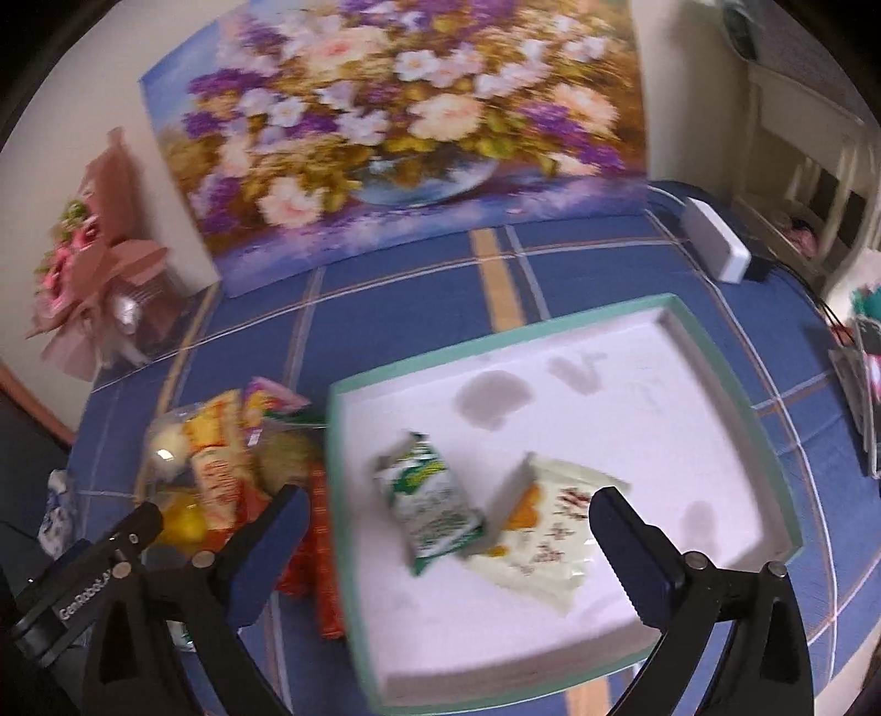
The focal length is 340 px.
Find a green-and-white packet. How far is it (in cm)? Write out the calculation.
Position in the image: (434, 502)
Endpoints: (392, 517), (458, 479)
Size in pixels = √((458 - 392)² + (517 - 479)²) = 76 px
Real size ≈ 4.5 cm
Distance from the camera = focal length · real size / size in pixels = 340 · 4.5 / 76 = 20.1 cm
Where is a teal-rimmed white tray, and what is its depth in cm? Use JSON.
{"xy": [728, 378], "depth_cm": 19.0}
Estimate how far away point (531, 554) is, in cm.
16.8
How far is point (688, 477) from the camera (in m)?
0.184
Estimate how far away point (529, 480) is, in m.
0.210
